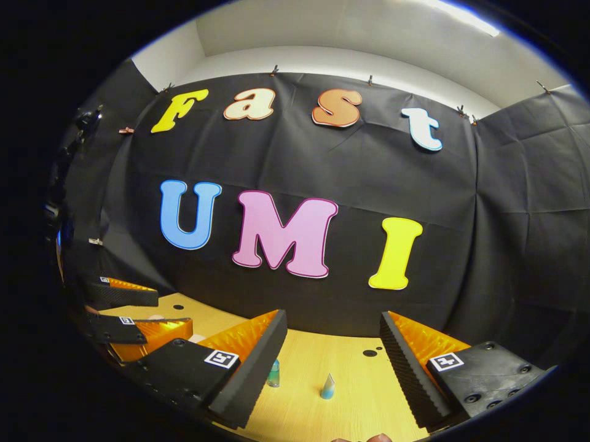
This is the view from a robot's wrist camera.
Q1. Let me know the depth of the surface at column 289, row 198. (in millimeters) Answer in JSON.
A1. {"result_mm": 682}

Q2. Could you tell me how far apart the surface at column 493, row 179 and the surface at column 262, row 160 really are, in millimeters? Answer in JSON.
A2. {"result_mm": 1014}

Q3. Need depth of the surface at column 314, row 239 from the camera. (in millimeters) Answer in JSON.
A3. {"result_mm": 666}

Q4. distance from camera to the surface at column 493, row 179, in millimeters? Answer in JSON.
A4. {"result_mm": 521}

Q5. Please give distance of the surface at column 319, row 180 from the surface at column 300, row 220. (in millimeters) Answer in JSON.
A5. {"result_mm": 170}

Q6. From where this photo was taken, how far away is the surface at column 300, row 220, in millimeters? Answer in JSON.
A6. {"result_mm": 674}

Q7. Estimate the distance from the camera to the surface at column 319, row 180. (in millimeters) Answer in JSON.
A7. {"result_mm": 673}

